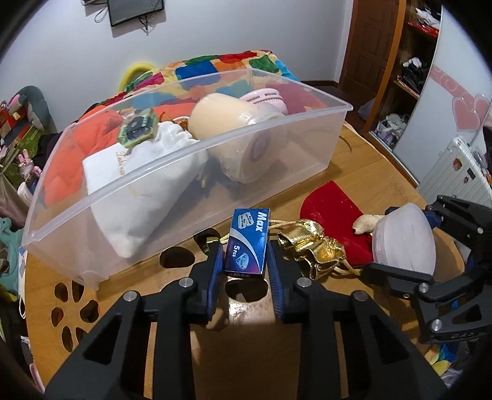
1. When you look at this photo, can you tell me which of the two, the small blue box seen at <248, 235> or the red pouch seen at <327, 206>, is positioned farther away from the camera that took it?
Probably the red pouch.
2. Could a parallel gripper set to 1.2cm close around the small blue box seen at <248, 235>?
nope
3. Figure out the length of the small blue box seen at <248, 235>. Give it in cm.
4.7cm.
